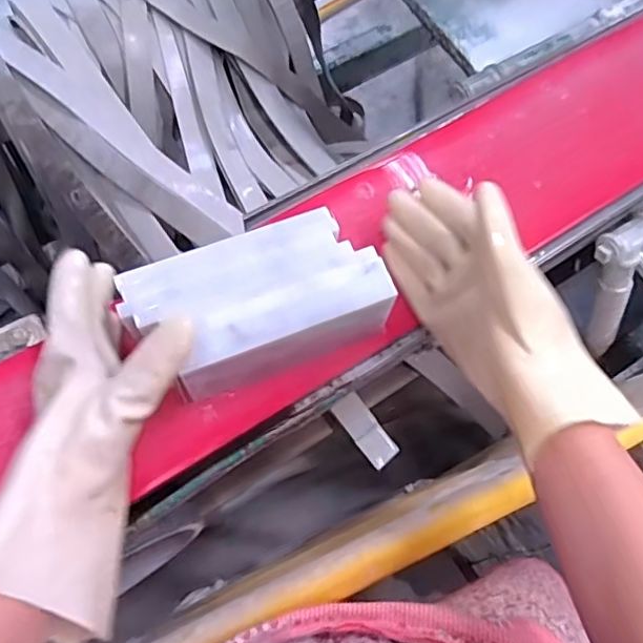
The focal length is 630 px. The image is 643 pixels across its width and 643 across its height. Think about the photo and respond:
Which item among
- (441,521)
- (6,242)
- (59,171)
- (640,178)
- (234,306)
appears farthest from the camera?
(6,242)

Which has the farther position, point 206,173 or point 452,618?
point 206,173

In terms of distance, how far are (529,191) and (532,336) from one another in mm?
228

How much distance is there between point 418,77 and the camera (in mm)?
1589

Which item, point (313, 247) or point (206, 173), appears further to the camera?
point (206, 173)

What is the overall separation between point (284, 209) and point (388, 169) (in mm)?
95

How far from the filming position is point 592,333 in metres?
0.66

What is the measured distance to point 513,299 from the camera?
39.6cm

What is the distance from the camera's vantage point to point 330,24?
164.4 centimetres

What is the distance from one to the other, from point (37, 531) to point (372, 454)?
463 millimetres

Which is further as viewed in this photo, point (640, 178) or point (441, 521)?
point (640, 178)

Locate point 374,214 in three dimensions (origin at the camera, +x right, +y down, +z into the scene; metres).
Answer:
(0.043, -0.088, 0.516)

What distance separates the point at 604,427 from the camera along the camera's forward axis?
37.8cm

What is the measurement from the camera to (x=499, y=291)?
15.84 inches

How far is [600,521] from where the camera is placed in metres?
0.35

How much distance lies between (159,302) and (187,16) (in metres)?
0.64

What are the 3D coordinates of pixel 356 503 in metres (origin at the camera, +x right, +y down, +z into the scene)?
(0.058, 0.298, 1.040)

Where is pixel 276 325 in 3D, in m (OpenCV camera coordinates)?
(-0.029, 0.002, 0.414)

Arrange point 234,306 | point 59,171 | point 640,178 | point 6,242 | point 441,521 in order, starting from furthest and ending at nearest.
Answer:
1. point 6,242
2. point 59,171
3. point 640,178
4. point 441,521
5. point 234,306

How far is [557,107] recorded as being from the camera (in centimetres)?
58.0

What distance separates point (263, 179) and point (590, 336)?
468 mm

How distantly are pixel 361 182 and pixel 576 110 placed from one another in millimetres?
221

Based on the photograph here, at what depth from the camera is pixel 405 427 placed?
1.04 m
